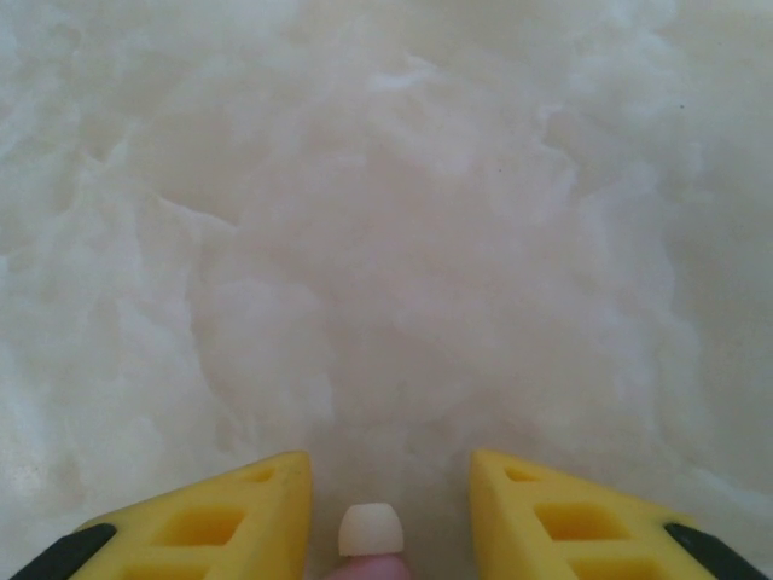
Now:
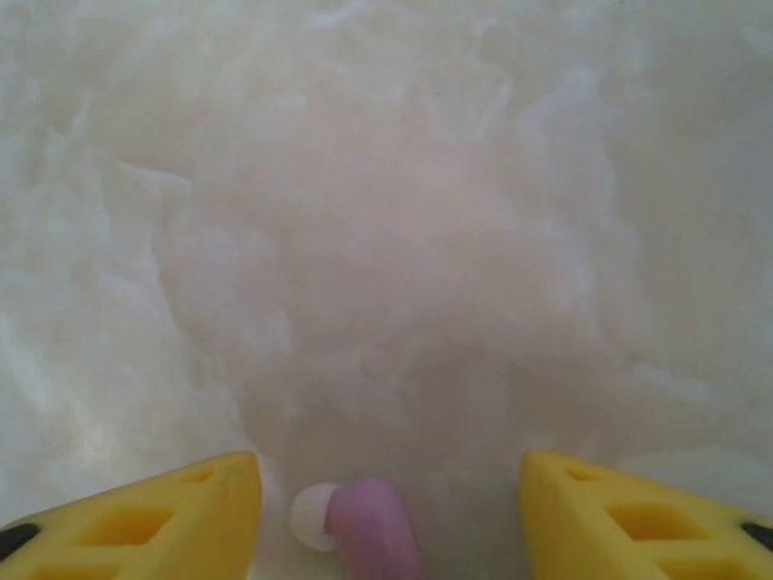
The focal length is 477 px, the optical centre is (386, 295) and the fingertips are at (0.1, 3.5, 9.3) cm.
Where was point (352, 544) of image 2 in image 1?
out of view
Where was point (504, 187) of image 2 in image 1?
[564, 272]
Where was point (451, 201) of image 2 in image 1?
[509, 279]
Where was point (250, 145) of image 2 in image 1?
[302, 198]
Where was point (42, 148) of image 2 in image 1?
[76, 172]
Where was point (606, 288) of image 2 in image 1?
[665, 385]
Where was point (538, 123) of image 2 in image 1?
[599, 212]
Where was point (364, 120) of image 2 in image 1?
[424, 187]
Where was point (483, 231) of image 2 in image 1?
[542, 313]
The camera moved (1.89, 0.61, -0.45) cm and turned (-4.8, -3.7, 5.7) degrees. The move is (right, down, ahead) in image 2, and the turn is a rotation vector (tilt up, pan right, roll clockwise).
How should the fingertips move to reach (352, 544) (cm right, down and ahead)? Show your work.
In image 1: out of view, so can't triangulate
Depth ≈ 9.2 cm
Right of the camera = (x − centre x) × depth ÷ focal length = (352 − 386) × 9.2 ÷ 477 = -0.7 cm
Down from the camera = (y − centre y) × depth ÷ focal length = (544 − 295) × 9.2 ÷ 477 = 4.8 cm
From the fingertips = (right, down, depth) − fingertips = (-0.7, 4.8, 9.2) − (0.1, 3.5, 9.3) = (-0.8, 1.3, -0.1) cm
Would closing now pinch that exact spot? maybe
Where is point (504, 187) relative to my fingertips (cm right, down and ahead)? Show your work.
In image 1: (564, 272)
Lens distortion: small
Without the rotation = (564, 272) rotated by (4.8, 3.7, -5.7) degrees = (596, 211)
Shift in x = 596 − 504 = 92 px
Pixels from centre = 596 − 386 = 210 px
Depth = (focal length × move right − pixels from centre × move ahead) ÷ shift = (477 × 1.89 − 210 × (-0.45)) ÷ 92 = (901.53 − (-94.5)) ÷ 92 = 996.03 ÷ 92 = 10.8 cm
Right of the camera = (x − centre x) × depth ÷ focal length = (504 − 386) × 10.8 ÷ 477 = 2.7 cm
Down from the camera = (y − centre y) × depth ÷ focal length = (187 − 295) × 10.8 ÷ 477 = -2.4 cm
From the fingertips = (right, down, depth) − fingertips = (2.7, -2.4, 10.8) − (0.1, 3.5, 9.3) = (2.6, -5.9, 1.5) cm
Would closing now pinch that exact spot? no
